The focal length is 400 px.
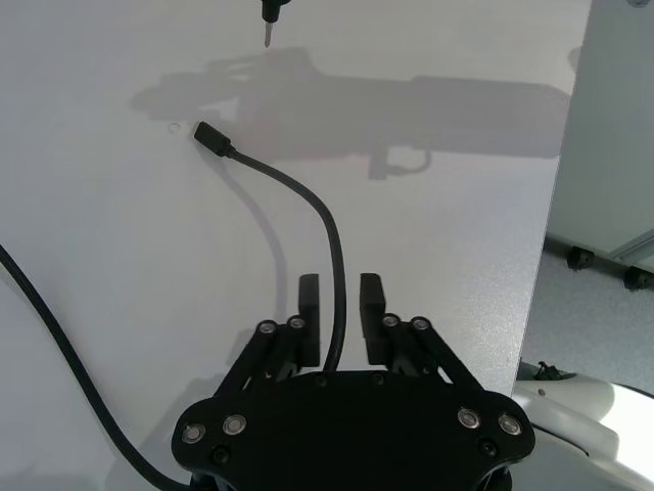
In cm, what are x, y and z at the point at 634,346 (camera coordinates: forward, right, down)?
(178.2, 137.6, 44.4)

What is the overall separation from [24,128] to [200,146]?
11.3 centimetres

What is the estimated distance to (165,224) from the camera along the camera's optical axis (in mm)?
241

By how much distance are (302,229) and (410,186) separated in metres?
0.081

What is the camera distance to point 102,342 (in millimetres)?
204

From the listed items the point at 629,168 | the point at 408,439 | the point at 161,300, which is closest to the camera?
the point at 408,439

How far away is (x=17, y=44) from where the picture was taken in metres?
0.295

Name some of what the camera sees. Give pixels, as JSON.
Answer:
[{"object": "long thin black data cable", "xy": [334, 257]}]

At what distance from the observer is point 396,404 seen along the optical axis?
0.365 ft

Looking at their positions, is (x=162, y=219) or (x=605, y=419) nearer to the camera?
(x=162, y=219)

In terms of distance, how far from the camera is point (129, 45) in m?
0.307

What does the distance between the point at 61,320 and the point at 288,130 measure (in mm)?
182

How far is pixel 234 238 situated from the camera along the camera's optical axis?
242 millimetres

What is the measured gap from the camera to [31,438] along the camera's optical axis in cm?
18.1

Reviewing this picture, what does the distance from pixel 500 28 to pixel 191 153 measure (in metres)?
0.296

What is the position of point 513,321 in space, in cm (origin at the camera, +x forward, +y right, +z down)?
(24.0, 11.2, 4.5)

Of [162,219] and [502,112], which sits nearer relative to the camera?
[162,219]

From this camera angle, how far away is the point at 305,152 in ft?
0.916
